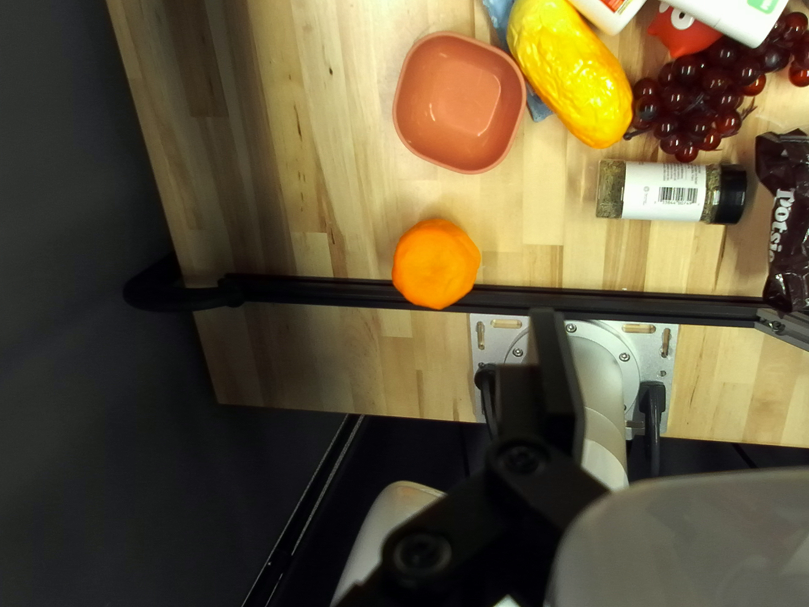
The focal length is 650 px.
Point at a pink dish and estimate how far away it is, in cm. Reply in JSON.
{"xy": [462, 83], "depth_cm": 48.9}
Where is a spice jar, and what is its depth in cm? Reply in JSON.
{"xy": [649, 191], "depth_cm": 47.3}
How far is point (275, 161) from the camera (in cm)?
55.9
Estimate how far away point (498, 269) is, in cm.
57.5
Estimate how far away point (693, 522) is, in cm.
7.2
